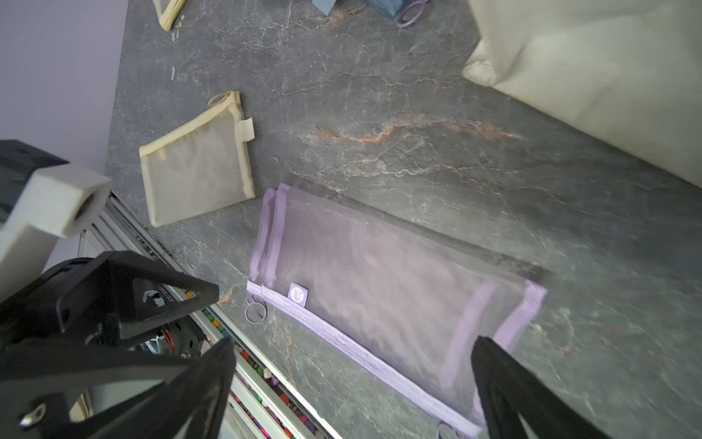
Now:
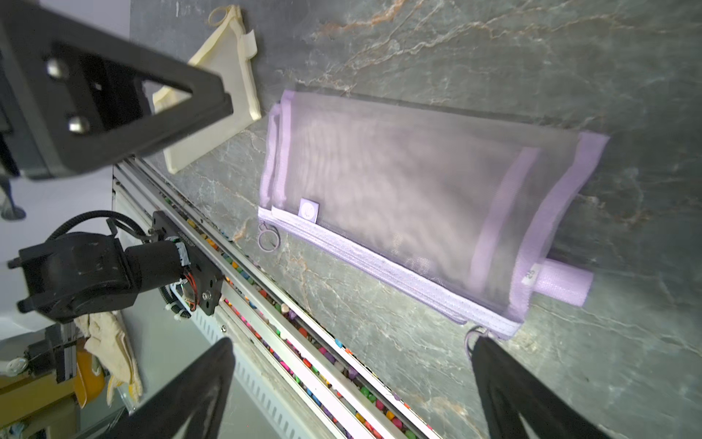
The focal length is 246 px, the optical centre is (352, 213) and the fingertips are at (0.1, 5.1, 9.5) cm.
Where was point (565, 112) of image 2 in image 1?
[517, 254]
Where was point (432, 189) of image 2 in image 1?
[412, 297]
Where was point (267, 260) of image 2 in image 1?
[253, 329]
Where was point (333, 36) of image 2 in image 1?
[327, 142]
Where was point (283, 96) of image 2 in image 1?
[279, 187]
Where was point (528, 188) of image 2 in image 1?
[490, 310]
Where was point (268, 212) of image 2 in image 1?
[257, 287]
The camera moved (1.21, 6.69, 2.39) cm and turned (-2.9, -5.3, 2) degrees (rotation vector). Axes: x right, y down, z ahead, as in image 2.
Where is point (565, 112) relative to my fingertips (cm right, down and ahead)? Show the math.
Same point in image 1: (517, 254)
Lens distortion: small, but non-square pixels can throw off triangulation
Depth ~ 13.8 cm
Right of the camera ~ 11.9 cm
Down from the camera ~ -5.3 cm
From the fingertips = (right, down, depth) - fingertips = (11.9, -5.3, 13.8) - (0.1, 5.1, 9.5) = (11.8, -10.4, 4.3) cm
Is that point where the fingertips would close? no
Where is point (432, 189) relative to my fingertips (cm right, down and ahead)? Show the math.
Same point in image 1: (412, 297)
Lens distortion: small, but non-square pixels can throw off triangulation
Depth ~ 17.9 cm
Right of the camera = (x - centre x) * depth / focal length = (432 - 352) * 17.9 / 246 = 5.8 cm
Down from the camera = (y - centre y) * depth / focal length = (189 - 213) * 17.9 / 246 = -1.7 cm
From the fingertips = (right, down, depth) - fingertips = (5.8, -1.7, 17.9) - (0.1, 5.1, 9.5) = (5.7, -6.8, 8.4) cm
Is that point where the fingertips would close? no
